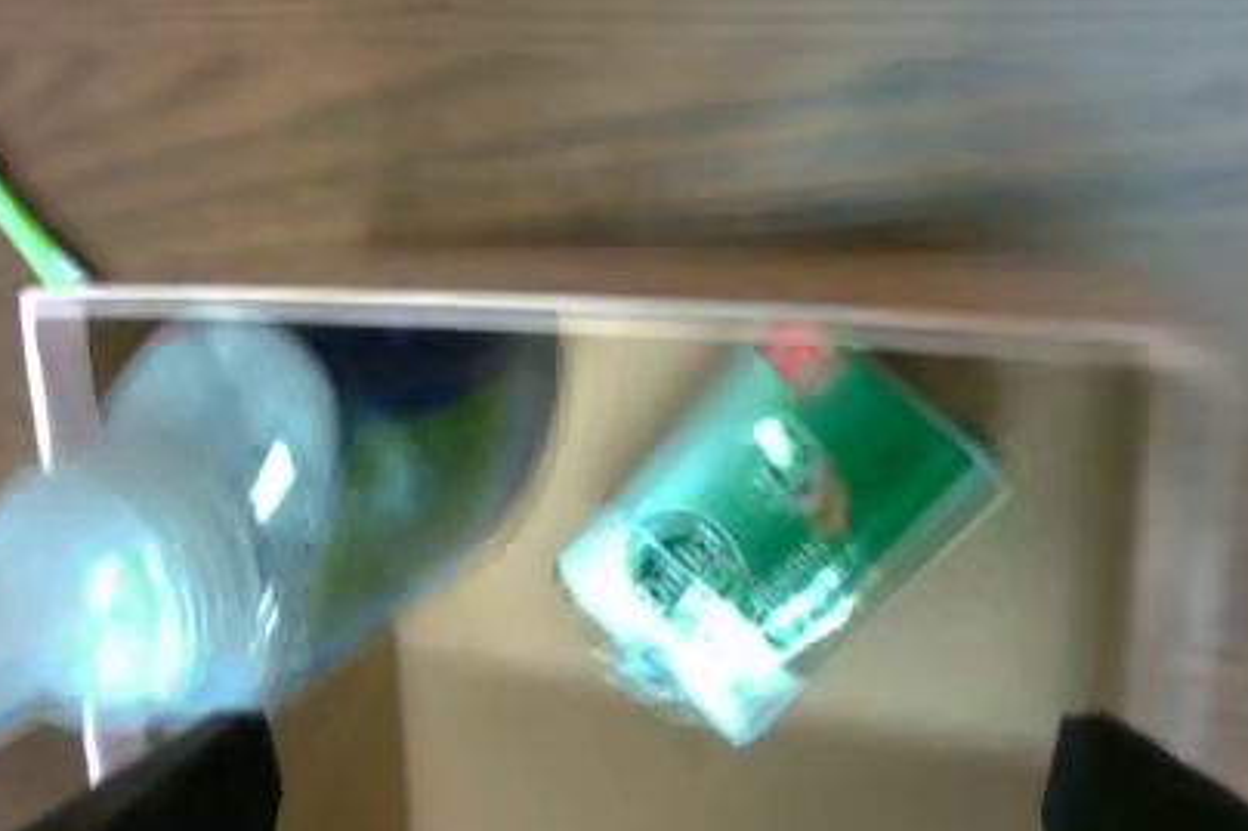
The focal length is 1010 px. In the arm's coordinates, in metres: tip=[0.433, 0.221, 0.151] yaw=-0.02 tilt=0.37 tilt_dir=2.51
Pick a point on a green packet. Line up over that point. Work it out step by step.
Green packet: pixel (817, 480)
Where the gripper would land: (829, 451)
Error right in the picture ≈ -0.002 m
Error up in the picture ≈ -0.006 m
Picture right, in the arm's axes = (cos(yaw), sin(yaw)) = (cos(-0.02), sin(-0.02)) = (1.000, -0.020)
Picture up, in the arm's axes = (-sin(yaw), cos(yaw)) = (0.020, 1.000)
Move = error right · picture right + error up · picture up = -0.002 · (1.000, -0.020) + (-0.006) · (0.020, 1.000) = (-0.002, -0.006) m
New position = tip + move = (0.433, 0.221) + (-0.002, -0.006) = (0.431, 0.215) m
Length of the move = √((-0.002)² + (-0.006)²) = 0.006 m
Lined up to begin with (within 0.02 m)? 0.006 < 0.02, so yes
